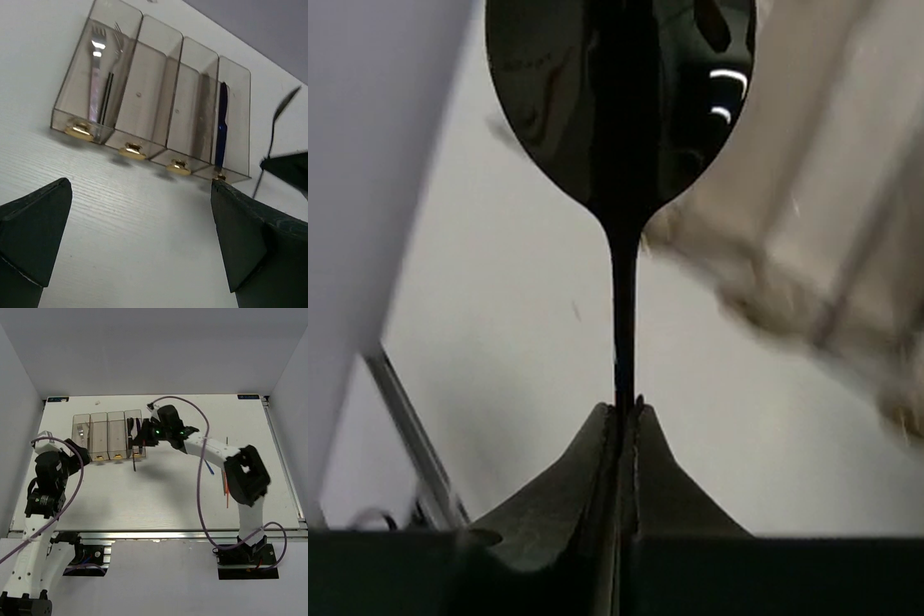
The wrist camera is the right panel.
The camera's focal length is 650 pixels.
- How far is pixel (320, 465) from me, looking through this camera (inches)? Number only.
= 30.1
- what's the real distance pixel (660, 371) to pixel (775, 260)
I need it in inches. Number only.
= 3.6
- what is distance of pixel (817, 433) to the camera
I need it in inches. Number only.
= 10.7
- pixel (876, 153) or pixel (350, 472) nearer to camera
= pixel (876, 153)
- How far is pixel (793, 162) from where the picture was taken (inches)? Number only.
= 11.3
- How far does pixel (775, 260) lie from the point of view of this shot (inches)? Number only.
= 11.5
